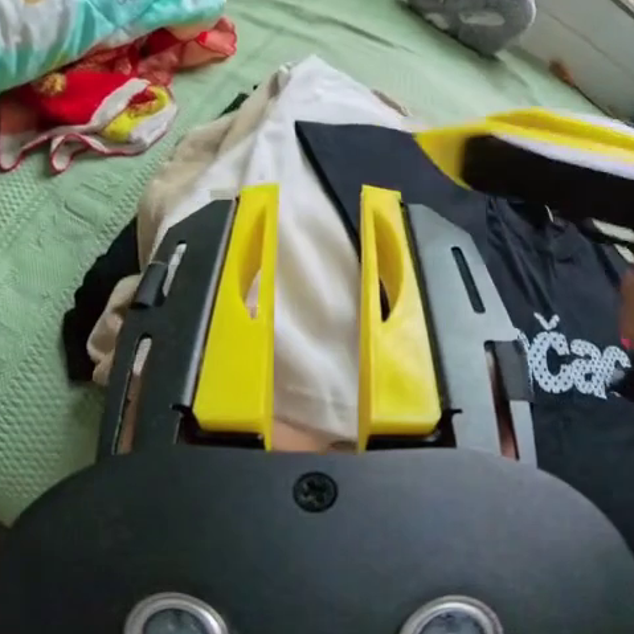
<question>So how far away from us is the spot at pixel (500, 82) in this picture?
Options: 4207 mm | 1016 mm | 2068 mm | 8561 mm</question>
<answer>1016 mm</answer>
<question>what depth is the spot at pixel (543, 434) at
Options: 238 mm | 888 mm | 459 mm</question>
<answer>459 mm</answer>
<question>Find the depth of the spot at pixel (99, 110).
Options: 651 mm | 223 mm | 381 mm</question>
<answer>381 mm</answer>
